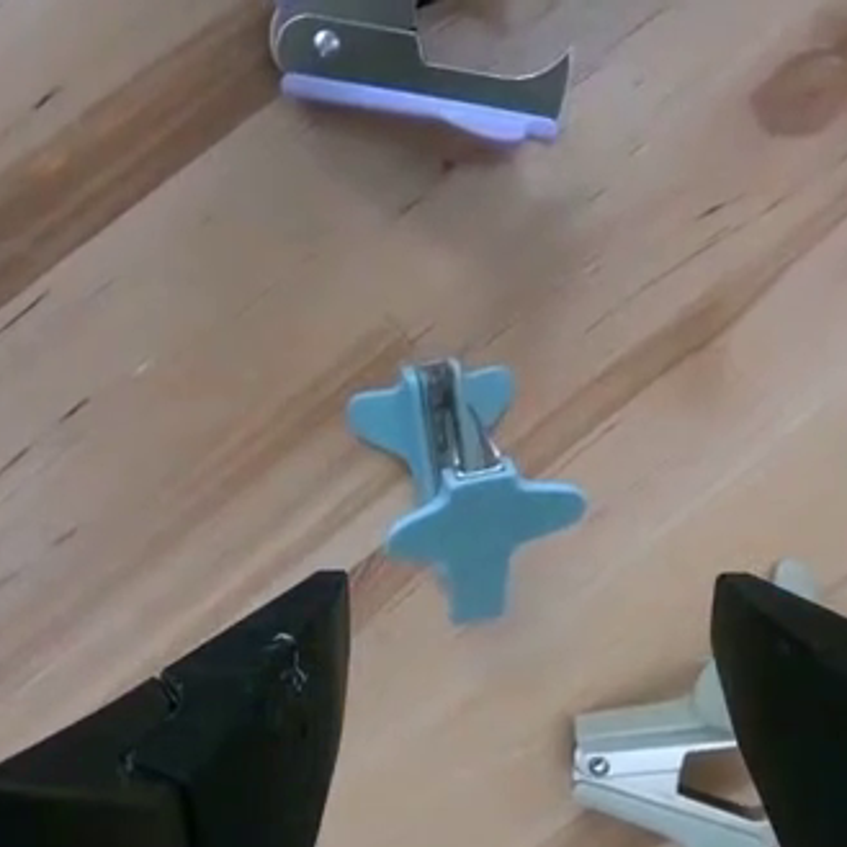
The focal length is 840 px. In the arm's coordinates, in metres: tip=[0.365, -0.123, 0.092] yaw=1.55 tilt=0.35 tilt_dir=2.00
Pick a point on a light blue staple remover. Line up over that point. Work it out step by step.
Light blue staple remover: pixel (423, 420)
Where the gripper would land: (434, 530)
Offset right in the picture ≈ 0.006 m
Offset up in the picture ≈ 0.016 m
Picture right, in the arm's axes = (cos(yaw), sin(yaw)) = (cos(1.55), sin(1.55)) = (0.021, 1.000)
Picture up, in the arm's axes = (-sin(yaw), cos(yaw)) = (-1.000, 0.021)
Move = offset right × picture right + offset up × picture up = 0.006 × (0.021, 1.000) + 0.016 × (-1.000, 0.021) = (-0.016, 0.006) m
Goal = tip + move = (0.365, -0.123) + (-0.016, 0.006) = (0.349, -0.117) m
Distance to move = √((-0.016)² + 0.006²) = 0.017 m
Lined up before moving (within 0.02 m)? 0.017 < 0.02, so yes
